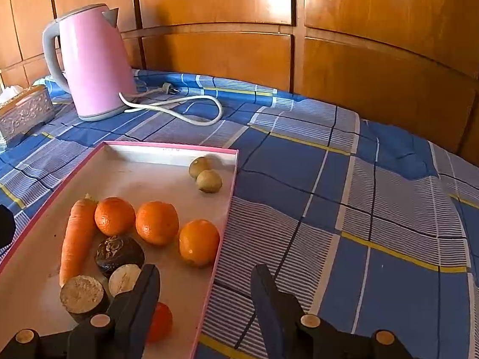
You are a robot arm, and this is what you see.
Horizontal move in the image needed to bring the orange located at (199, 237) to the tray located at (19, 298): left.
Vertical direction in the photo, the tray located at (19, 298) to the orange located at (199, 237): up.
